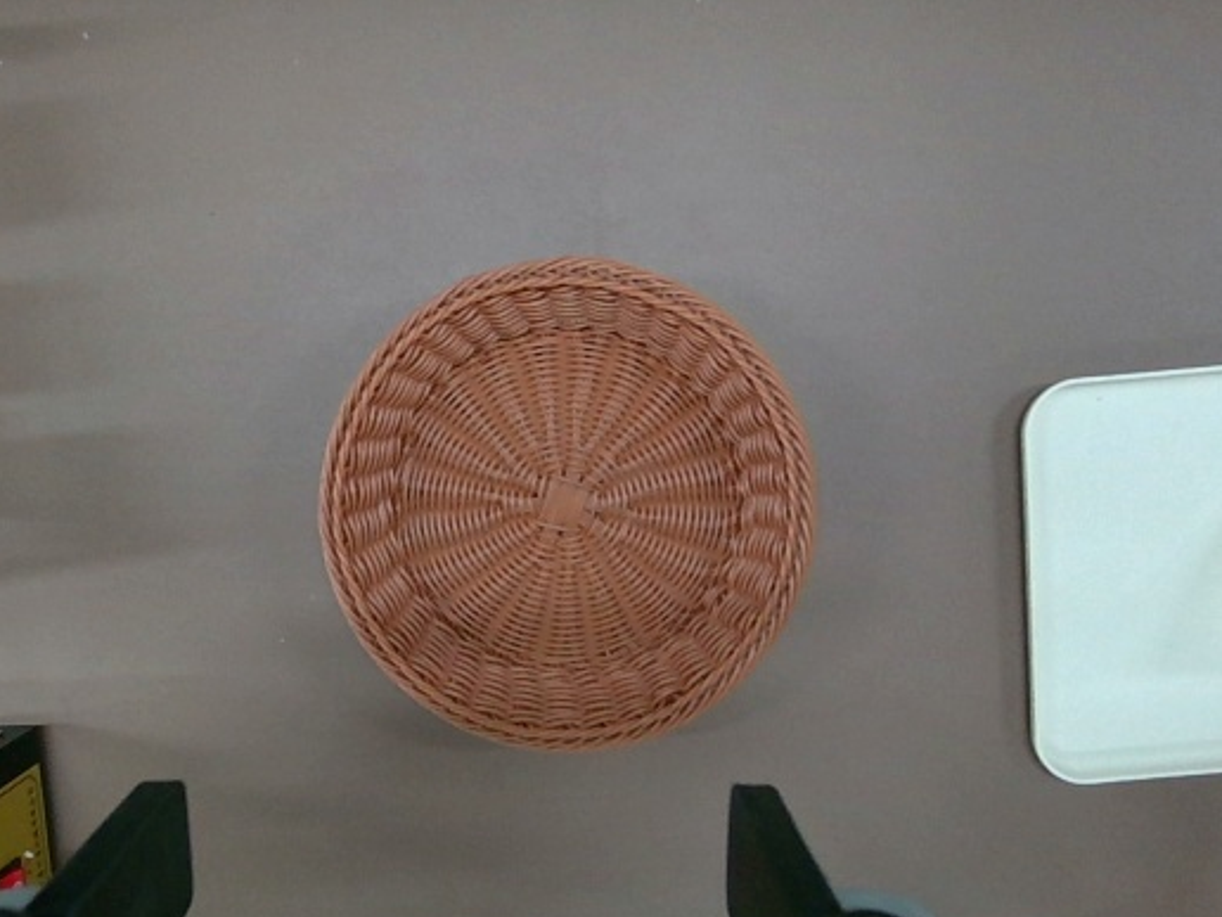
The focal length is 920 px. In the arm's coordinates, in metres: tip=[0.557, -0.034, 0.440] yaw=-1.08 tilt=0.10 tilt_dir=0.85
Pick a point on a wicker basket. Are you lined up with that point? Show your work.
Wicker basket: pixel (567, 472)
Spot straight below the gripper: (536, 537)
Offset right in the image: about 0.020 m
Offset up in the image: about 0.042 m
Image right, in the arm's axes = (cos(yaw), sin(yaw)) = (cos(-1.08), sin(-1.08)) = (0.471, -0.882)
Image up, in the arm's axes = (-sin(yaw), cos(yaw)) = (0.882, 0.471)
Move = offset right * image right + offset up * image up = 0.020 * (0.471, -0.882) + 0.042 * (0.882, 0.471) = (0.046, 0.002) m
Target = tip + move = (0.557, -0.034) + (0.046, 0.002) = (0.603, -0.032) m
Length of the move = sqrt(0.046^2 + 0.002^2) = 0.046 m
Lined up (within 0.02 m)? 0.046 >= 0.02, so no
